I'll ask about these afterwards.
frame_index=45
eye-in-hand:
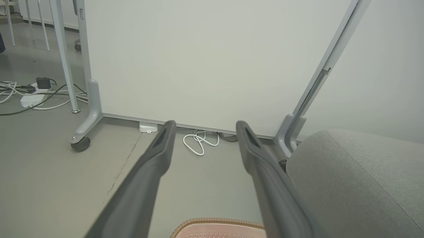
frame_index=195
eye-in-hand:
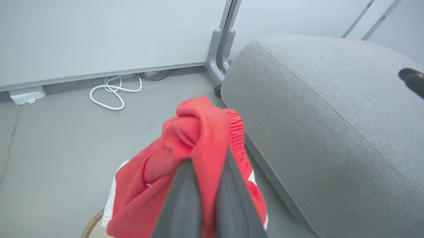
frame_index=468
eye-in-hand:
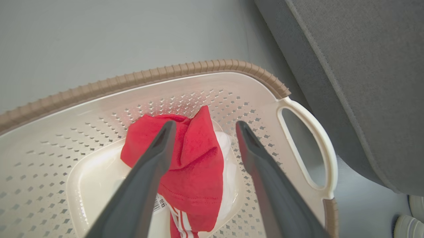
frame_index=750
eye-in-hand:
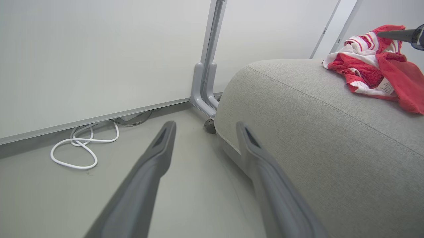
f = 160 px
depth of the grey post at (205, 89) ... 0.768 m.
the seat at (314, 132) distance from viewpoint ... 0.298 m.
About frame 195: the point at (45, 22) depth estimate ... 0.412 m.
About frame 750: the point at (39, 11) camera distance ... 0.315 m.
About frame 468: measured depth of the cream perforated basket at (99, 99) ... 0.136 m.
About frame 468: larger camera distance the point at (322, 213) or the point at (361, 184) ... The point at (361, 184).
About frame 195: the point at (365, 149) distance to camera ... 0.268 m.
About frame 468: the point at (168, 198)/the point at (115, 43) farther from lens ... The point at (115, 43).
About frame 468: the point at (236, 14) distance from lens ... 0.407 m.
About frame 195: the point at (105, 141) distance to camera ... 0.514 m.
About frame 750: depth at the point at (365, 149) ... 0.249 m.
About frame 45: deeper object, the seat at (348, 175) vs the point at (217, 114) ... The point at (217, 114).
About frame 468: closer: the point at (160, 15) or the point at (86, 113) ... The point at (86, 113).
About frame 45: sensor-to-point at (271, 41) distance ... 0.653 m.
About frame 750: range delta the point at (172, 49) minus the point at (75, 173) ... 0.126 m.
